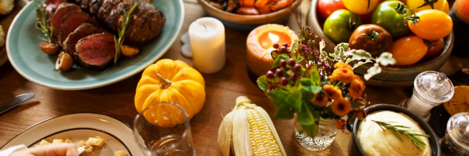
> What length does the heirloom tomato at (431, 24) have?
0.07 m
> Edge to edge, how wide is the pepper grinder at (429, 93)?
0.05 m
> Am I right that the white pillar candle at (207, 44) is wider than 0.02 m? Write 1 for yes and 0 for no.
1
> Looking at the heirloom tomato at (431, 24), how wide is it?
0.04 m
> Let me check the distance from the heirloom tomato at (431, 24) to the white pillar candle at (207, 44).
0.34 m
